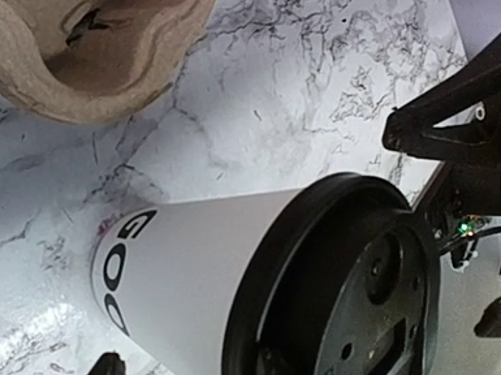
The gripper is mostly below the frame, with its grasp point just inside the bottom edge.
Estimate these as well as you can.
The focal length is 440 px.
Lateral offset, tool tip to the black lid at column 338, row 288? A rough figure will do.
3 centimetres right
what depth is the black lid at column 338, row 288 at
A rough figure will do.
about 9 centimetres
